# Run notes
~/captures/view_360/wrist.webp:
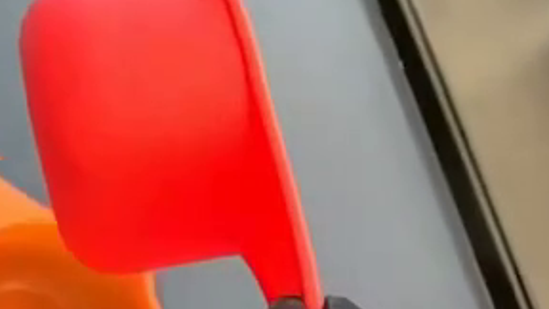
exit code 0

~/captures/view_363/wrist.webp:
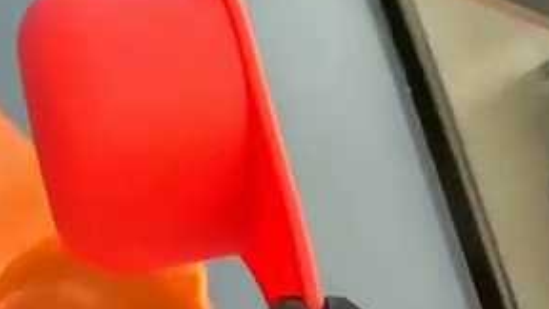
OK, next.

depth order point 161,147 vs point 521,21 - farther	point 521,21
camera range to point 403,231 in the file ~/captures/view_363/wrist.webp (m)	0.41
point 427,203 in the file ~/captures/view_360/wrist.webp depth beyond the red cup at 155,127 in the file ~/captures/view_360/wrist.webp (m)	0.29
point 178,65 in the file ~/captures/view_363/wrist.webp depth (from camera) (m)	0.13
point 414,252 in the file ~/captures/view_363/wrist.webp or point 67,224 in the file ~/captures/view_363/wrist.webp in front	point 67,224 in the file ~/captures/view_363/wrist.webp
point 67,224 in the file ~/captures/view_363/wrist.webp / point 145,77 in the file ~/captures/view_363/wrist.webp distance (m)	0.04
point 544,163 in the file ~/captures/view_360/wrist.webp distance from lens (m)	2.26
